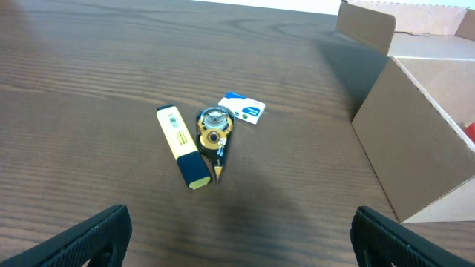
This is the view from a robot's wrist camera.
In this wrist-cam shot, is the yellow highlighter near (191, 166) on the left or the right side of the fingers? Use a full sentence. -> In the photo, the yellow highlighter near (191, 166) is found to the left of the gripper.
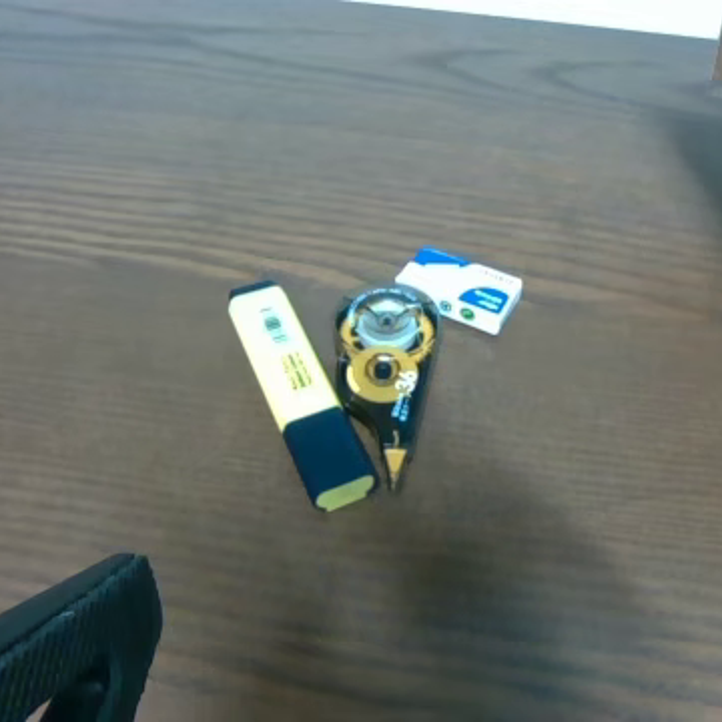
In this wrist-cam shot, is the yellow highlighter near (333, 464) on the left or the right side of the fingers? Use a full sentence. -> In the photo, the yellow highlighter near (333, 464) is found to the left of the gripper.
